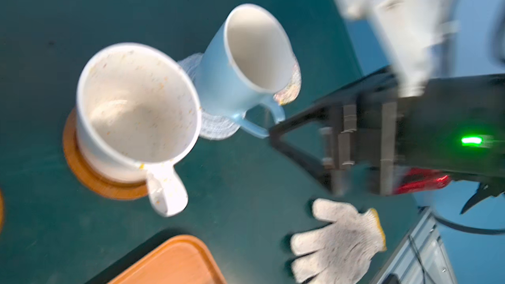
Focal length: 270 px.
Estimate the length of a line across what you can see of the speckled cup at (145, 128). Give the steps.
Physical size ≈ 8.5 cm
Endpoints: (77, 116), (196, 138)
Size in the image = √((196 − 77)² + (138 − 116)²) = 121 px
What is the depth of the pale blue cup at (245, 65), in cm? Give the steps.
Physical size ≈ 8.5 cm
Endpoints: (208, 47), (286, 85)
Size in the image = √((286 − 208)² + (85 − 47)²) = 87 px
Depth = focal length × physical size ÷ size in the image = 270 × 8.5 ÷ 87 = 26.4 cm
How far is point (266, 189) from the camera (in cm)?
37.5
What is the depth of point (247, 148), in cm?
36.6
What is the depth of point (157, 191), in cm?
22.6
